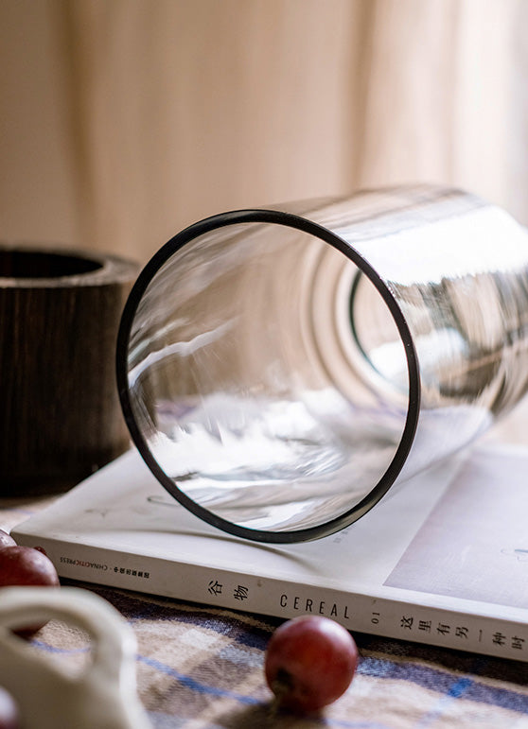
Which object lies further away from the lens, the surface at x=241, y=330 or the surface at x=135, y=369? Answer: surface at x=241, y=330
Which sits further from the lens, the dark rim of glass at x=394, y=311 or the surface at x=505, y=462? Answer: surface at x=505, y=462
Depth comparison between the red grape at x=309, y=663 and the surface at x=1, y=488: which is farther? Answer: surface at x=1, y=488
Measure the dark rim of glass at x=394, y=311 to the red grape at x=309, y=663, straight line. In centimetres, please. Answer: 9.3
